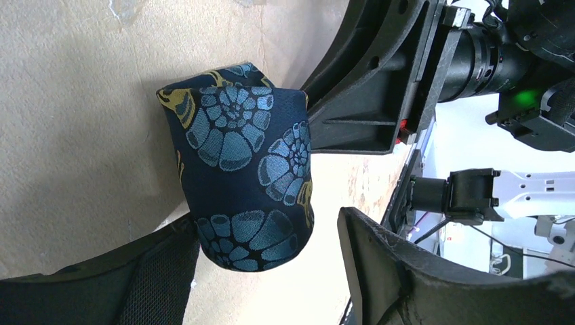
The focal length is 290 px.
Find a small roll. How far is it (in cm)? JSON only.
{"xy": [238, 118], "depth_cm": 10.4}
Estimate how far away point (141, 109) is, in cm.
13.8
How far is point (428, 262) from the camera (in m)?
0.08
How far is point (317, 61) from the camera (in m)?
0.27
